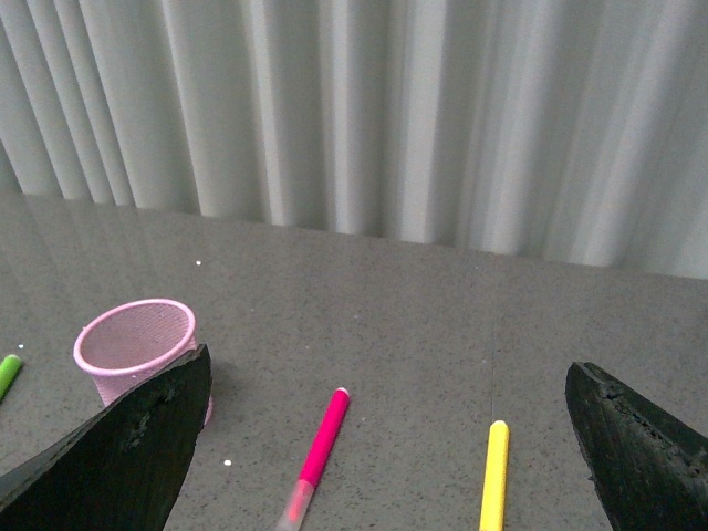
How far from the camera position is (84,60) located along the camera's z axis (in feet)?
2.192

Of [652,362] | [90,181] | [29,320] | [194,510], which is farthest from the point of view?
[90,181]

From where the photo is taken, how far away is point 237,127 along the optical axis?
27.18 inches

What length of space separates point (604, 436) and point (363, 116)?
1.946 ft

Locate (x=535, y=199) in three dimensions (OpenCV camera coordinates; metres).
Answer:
(0.253, -0.099, 0.612)

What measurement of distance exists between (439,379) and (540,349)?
0.124 metres

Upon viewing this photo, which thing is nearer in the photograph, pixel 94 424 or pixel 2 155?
pixel 94 424

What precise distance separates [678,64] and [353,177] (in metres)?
0.414

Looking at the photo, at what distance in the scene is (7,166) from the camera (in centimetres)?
84.1

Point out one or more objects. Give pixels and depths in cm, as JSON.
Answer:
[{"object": "pink pen", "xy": [322, 444], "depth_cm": 35.7}, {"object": "cup", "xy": [136, 344], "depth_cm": 38.6}]

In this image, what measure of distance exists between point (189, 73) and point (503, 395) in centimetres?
59.9

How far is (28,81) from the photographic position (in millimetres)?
715

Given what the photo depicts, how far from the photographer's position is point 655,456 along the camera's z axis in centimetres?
7.3

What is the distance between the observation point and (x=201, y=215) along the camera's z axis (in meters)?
0.765

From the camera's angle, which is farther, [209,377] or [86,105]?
[86,105]

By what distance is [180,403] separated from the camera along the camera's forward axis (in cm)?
8.4

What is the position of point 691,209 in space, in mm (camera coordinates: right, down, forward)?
(432, -78, 558)

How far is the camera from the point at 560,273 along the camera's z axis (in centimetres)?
60.6
